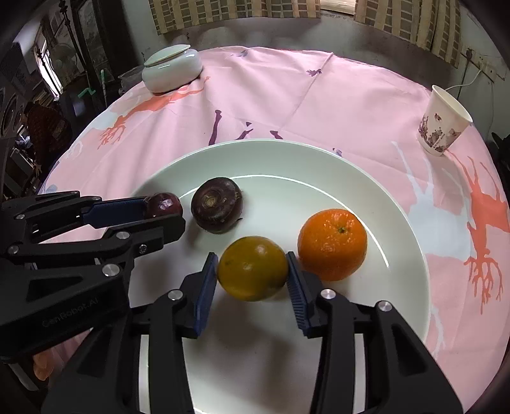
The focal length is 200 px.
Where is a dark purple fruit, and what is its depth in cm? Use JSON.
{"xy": [216, 209], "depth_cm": 14.0}
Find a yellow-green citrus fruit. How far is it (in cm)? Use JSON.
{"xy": [251, 268], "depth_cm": 9.6}
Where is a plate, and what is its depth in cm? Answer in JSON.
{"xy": [318, 160], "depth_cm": 14.8}
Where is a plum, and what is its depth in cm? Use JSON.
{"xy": [164, 204], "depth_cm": 12.0}
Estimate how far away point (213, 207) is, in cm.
14.1
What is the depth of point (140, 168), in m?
0.209
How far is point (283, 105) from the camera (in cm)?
24.6
